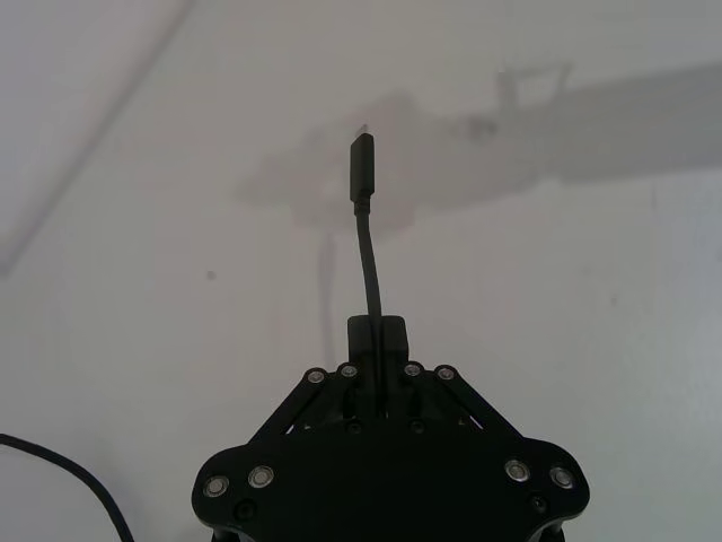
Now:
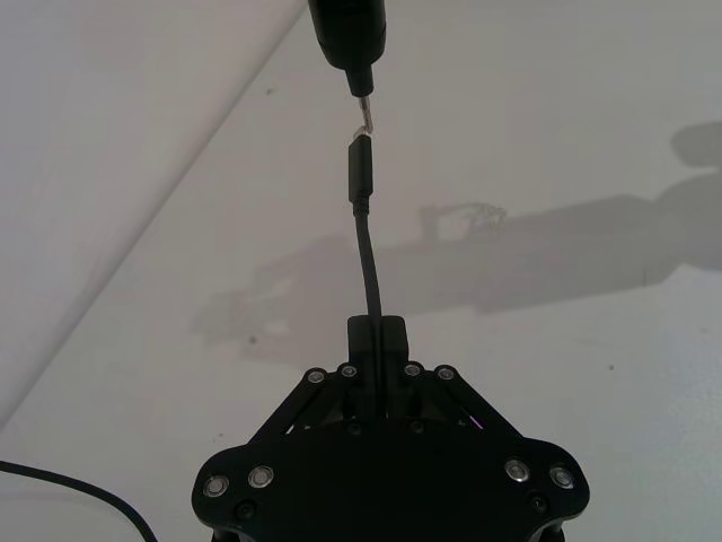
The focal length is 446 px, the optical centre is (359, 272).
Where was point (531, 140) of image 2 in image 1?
[528, 46]
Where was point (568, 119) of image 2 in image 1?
[571, 20]
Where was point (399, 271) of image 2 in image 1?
[376, 197]
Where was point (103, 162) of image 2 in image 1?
[35, 78]
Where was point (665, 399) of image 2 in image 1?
[671, 331]
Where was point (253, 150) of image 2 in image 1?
[211, 66]
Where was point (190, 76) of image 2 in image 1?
out of view
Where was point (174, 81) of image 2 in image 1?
out of view
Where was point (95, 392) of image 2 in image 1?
[41, 337]
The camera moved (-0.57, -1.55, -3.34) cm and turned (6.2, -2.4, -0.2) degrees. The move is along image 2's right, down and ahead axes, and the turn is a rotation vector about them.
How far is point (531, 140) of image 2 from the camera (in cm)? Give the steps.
Same point in image 1: (528, 46)
Lens distortion: small
With the camera's turn undone = (528, 46) rotated by (-6.2, 2.4, 0.2) degrees = (542, 101)
Shift in y = 101 − 140 = -39 px
Pixels from centre = 101 − 272 = -171 px
Depth = (focal length × move down − pixels from centre × move ahead) ÷ shift = (446 × (-1.55) − (-171) × (-3.34)) ÷ (-39) = (-691.3 − 571.14) ÷ (-39) = -1262.44 ÷ (-39) = 32.4 cm
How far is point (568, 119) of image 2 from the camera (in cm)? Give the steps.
Same point in image 1: (571, 20)
Lens distortion: small
With the camera's turn undone = (571, 20) rotated by (-6.2, 2.4, 0.2) degrees = (583, 77)
Shift in y = 77 − 119 = -42 px
Pixels from centre = 77 − 272 = -195 px
Depth = (focal length × move down − pixels from centre × move ahead) ÷ shift = (446 × (-1.55) − (-195) × (-3.34)) ÷ (-42) = (-691.3 − 651.3) ÷ (-42) = -1342.6 ÷ (-42) = 32.0 cm
